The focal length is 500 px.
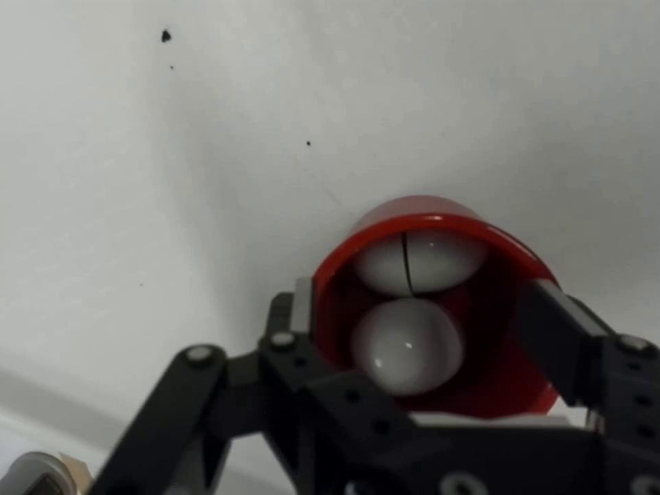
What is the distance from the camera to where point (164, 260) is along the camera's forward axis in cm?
27.7

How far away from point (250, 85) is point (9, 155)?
145 millimetres

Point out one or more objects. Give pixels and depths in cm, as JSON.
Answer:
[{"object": "cup", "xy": [505, 385], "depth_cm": 20.1}]

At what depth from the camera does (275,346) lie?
0.119m

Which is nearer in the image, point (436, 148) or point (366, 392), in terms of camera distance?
point (366, 392)

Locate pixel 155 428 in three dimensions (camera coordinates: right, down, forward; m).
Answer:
(-0.032, 0.033, 0.091)

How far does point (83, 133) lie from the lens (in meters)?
0.268

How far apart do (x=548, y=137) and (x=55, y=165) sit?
25.4 centimetres

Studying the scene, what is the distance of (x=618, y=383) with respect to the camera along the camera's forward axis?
10.1cm

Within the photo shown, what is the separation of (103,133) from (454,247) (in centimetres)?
19.2

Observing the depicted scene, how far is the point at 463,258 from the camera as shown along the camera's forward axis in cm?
19.7

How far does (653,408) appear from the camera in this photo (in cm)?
9.4

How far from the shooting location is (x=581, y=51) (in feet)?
0.726

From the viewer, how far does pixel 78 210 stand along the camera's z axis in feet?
0.915

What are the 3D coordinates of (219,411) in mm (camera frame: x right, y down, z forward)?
(-23, 35, 106)

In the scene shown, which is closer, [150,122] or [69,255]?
[150,122]

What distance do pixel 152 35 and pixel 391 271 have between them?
0.169 meters

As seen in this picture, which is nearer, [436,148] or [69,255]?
[436,148]
